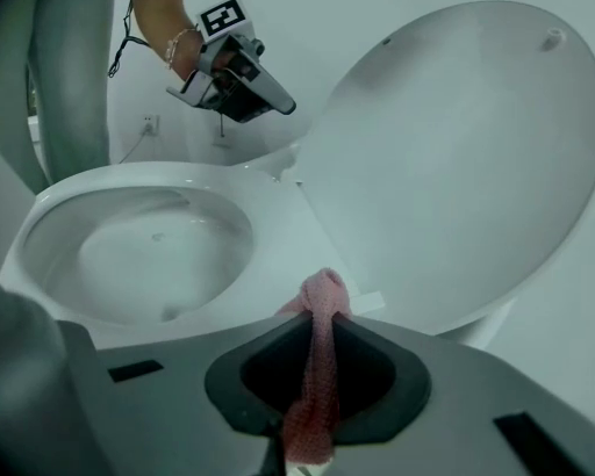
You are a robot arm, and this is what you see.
farther from camera (the spot at pixel (284,171) vs the spot at pixel (327,83)): The spot at pixel (327,83)
farther from camera (the spot at pixel (480,296) vs the spot at pixel (249,153)): The spot at pixel (249,153)
farther from camera (the spot at pixel (260,296) vs the spot at pixel (167,231)): The spot at pixel (167,231)
sensor-to-spot at pixel (384,301) distance: 12.2 centimetres
Euclidean the spot at pixel (327,83)–the spot at pixel (260,296): 88.9 centimetres
d(the spot at pixel (284,171), the spot at pixel (167,231)): 24.9 centimetres
